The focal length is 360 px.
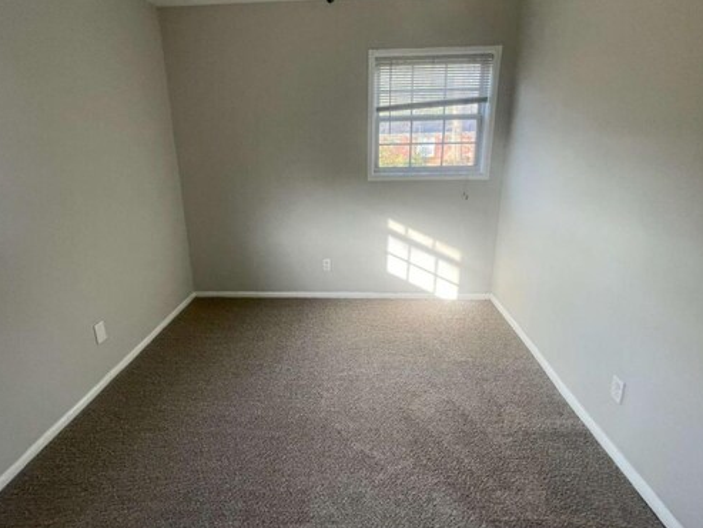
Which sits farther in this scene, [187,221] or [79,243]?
[187,221]

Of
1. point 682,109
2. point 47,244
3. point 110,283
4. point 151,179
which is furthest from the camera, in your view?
point 151,179

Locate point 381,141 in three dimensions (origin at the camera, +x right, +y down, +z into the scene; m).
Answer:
(0.24, -1.04, 3.04)

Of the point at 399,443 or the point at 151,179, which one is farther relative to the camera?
the point at 151,179

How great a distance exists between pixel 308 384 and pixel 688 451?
171cm

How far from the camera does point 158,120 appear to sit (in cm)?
271

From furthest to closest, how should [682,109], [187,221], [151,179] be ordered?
[187,221], [151,179], [682,109]

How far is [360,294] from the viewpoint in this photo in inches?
136

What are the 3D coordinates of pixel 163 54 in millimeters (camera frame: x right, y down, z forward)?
(-1517, -1682, 2741)

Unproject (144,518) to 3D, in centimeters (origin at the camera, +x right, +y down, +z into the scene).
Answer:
(-83, 101, 146)

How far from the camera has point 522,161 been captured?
108 inches

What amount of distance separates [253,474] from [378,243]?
2.08 m

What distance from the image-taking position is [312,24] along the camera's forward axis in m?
2.70

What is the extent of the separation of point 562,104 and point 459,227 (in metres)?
1.25

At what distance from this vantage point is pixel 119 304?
2332 millimetres

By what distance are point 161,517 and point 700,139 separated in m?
2.46

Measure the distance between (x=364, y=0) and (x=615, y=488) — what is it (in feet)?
10.7

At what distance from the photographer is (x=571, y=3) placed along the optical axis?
2.04 meters

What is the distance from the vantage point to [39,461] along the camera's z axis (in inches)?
66.7

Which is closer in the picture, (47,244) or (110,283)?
(47,244)

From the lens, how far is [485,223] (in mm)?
3207

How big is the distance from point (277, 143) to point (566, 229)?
2.21 meters

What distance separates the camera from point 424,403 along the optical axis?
2.13 meters
